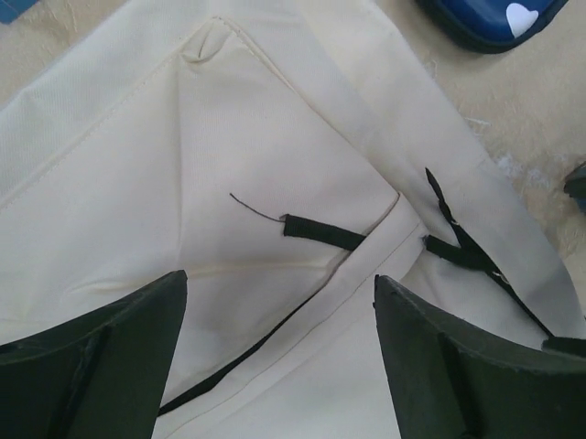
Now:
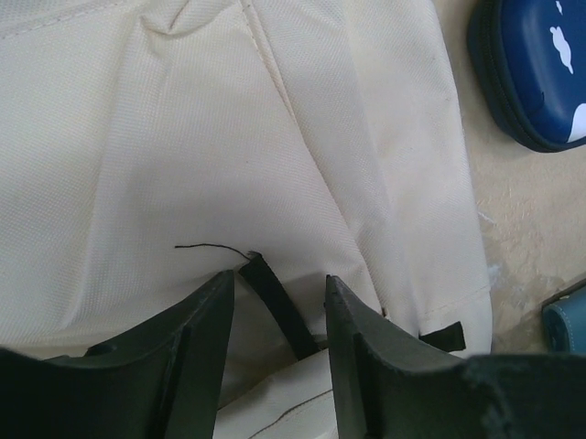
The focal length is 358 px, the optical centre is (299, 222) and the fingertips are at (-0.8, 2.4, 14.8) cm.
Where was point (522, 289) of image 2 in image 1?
[538, 172]
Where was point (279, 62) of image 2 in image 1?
[269, 56]
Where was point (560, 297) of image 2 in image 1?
[580, 167]
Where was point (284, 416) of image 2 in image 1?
[354, 288]
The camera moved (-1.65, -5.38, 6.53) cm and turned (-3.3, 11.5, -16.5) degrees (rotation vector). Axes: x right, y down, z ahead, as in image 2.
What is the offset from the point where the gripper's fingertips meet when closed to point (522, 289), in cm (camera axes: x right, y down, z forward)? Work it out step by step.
Match in image 1: (538, 172)
Lens distortion: small
Corrected for the turn = (538, 172) rotated by (3.3, -11.5, 16.5) degrees = (453, 211)
Parallax in y = 211 - 289 = -78 px
Pixels from centre = 211 - 222 = -11 px
Depth = (focal length × move down - pixels from centre × move ahead) / parallax = (358 × (-5.38) - (-11) × 6.53) / (-78) = (-1926.04 - (-71.83)) / (-78) = -1854.21 / (-78) = 23.8 cm
Right of the camera ≈ 15.0 cm
Down from the camera ≈ 4.5 cm
From the fingertips = (right, down, depth) - fingertips = (15.0, 4.5, 23.8) - (-0.8, 2.4, 14.8) = (15.8, 2.1, 9.0) cm
Between the fingers? no
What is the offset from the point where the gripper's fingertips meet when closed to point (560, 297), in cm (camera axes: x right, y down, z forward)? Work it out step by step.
Match in image 1: (580, 167)
Lens distortion: small
Corrected for the turn = (580, 167) rotated by (3.3, -11.5, 16.5) degrees = (486, 217)
Parallax in y = 217 - 297 = -80 px
Pixels from centre = 217 - 222 = -5 px
Depth = (focal length × move down - pixels from centre × move ahead) / parallax = (358 × (-5.38) - (-5) × 6.53) / (-80) = (-1926.04 - (-32.65)) / (-80) = -1893.39 / (-80) = 23.7 cm
Right of the camera ≈ 17.6 cm
Down from the camera ≈ 5.1 cm
From the fingertips = (right, down, depth) - fingertips = (17.6, 5.1, 23.7) - (-0.8, 2.4, 14.8) = (18.4, 2.7, 8.9) cm
Between the fingers? no
